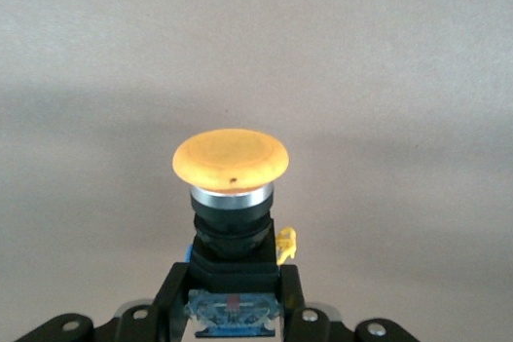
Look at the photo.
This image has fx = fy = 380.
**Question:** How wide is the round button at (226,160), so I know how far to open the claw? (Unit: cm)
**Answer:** 3.7 centimeters.

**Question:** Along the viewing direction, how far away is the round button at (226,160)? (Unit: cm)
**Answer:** 11.9 centimeters.

